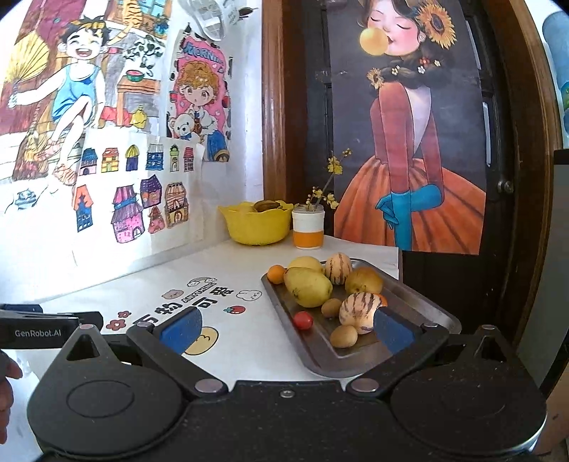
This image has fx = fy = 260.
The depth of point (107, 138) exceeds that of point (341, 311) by 0.085 m.
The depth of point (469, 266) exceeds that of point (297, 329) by 0.544 m.
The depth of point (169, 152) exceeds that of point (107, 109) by 0.170 m.
